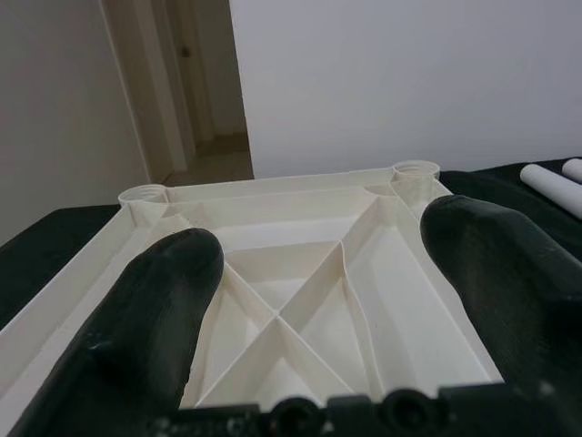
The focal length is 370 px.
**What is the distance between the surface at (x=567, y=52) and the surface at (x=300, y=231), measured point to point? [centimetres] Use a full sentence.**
In the real scene, the surface at (x=567, y=52) and the surface at (x=300, y=231) are separated by 46.5 centimetres, point to point.

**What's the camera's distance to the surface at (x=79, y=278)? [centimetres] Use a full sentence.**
From the viewpoint of this photo, the surface at (x=79, y=278) is 29.0 centimetres away.

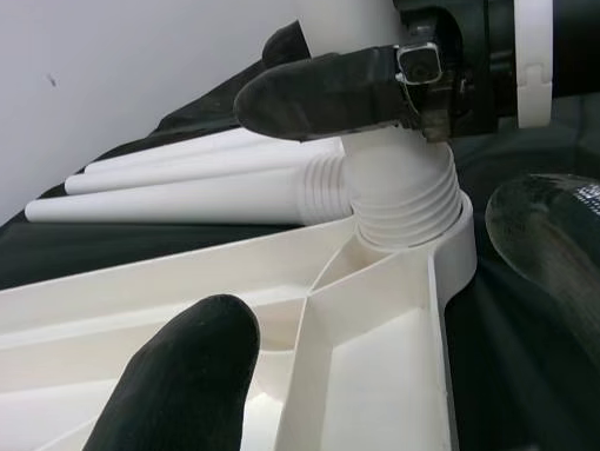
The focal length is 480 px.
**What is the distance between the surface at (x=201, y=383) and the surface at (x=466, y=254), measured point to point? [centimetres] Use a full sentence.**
In the real scene, the surface at (x=201, y=383) and the surface at (x=466, y=254) are separated by 19.6 centimetres, point to point.

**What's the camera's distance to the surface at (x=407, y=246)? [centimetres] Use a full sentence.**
From the viewpoint of this photo, the surface at (x=407, y=246) is 23.5 centimetres away.

